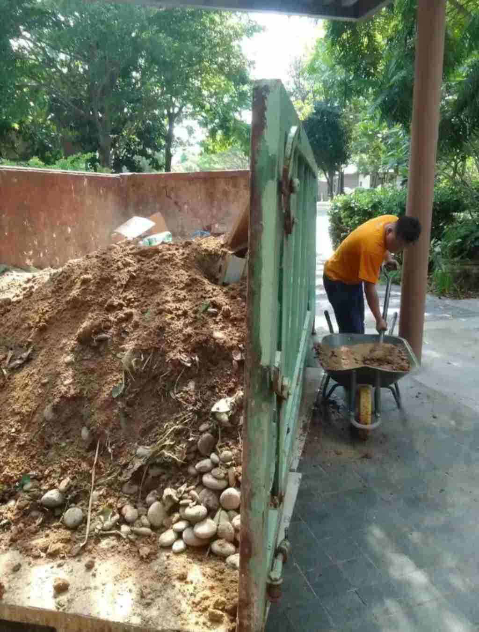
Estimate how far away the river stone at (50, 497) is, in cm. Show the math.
Endpoints: (40, 500), (64, 500)
Physical size: about 8.4 cm
Size in pixels = 64 - 40 = 24 px
Focal length: about 500 px
Depth = focal length * physical size / size in pixels = 500 * 8.4 / 24 = 175.0 cm
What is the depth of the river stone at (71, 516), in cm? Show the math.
Endpoints: (73, 506), (73, 529)
Physical size: about 7.7 cm
Size in pixels = 529 - 506 = 23 px
Depth = focal length * physical size / size in pixels = 500 * 7.7 / 23 = 167.4 cm
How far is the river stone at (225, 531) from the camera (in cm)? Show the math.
Endpoints: (227, 521), (227, 541)
Physical size: about 6.4 cm
Size in pixels = 541 - 521 = 20 px
Depth = focal length * physical size / size in pixels = 500 * 6.4 / 20 = 160.0 cm
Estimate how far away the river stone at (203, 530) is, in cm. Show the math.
Endpoints: (193, 529), (217, 529)
Physical size: about 7.8 cm
Size in pixels = 217 - 193 = 24 px
Depth = focal length * physical size / size in pixels = 500 * 7.8 / 24 = 162.5 cm
